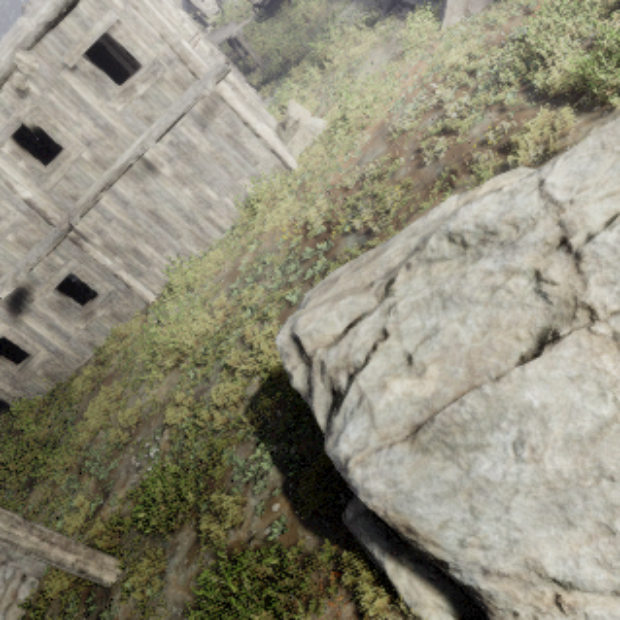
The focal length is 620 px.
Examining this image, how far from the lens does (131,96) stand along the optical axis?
1265 centimetres

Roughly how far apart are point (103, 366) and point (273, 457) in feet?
24.3

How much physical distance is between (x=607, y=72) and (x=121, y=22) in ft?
28.2

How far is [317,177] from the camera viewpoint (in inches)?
519

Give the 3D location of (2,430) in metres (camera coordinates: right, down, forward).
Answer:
(-8.15, 3.21, 15.91)

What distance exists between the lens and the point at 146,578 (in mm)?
8438

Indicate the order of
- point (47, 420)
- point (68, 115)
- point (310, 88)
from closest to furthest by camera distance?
1. point (68, 115)
2. point (47, 420)
3. point (310, 88)

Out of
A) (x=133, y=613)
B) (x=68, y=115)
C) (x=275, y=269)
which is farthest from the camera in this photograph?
(x=68, y=115)

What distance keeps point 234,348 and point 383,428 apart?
5656 millimetres

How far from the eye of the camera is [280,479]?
320 inches

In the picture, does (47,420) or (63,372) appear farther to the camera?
(63,372)

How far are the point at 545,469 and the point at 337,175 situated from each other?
9148mm

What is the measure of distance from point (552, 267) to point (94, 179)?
11.0 metres

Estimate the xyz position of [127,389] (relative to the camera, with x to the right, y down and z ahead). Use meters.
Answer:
(-3.86, 1.70, 12.81)

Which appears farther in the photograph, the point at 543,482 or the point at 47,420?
the point at 47,420

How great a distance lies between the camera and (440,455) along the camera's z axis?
4.94m

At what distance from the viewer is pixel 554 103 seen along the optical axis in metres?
9.56

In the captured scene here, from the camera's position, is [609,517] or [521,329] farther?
[521,329]

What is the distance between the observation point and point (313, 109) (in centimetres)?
1541

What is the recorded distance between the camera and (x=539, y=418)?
4.59m

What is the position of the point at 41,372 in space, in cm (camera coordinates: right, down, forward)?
(-679, 160, 1529)

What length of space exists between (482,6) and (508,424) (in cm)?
1121

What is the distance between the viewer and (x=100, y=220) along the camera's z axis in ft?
45.1
